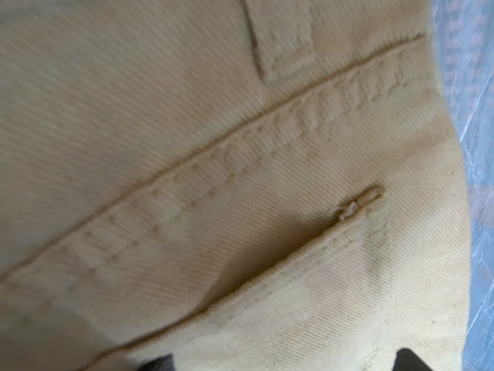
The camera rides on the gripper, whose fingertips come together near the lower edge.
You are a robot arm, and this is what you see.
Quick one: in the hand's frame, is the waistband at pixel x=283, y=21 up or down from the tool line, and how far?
up: 3.8 inches
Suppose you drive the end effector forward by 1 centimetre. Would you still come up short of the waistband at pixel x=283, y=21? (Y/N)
Y
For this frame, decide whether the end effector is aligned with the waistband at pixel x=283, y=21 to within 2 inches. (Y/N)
N
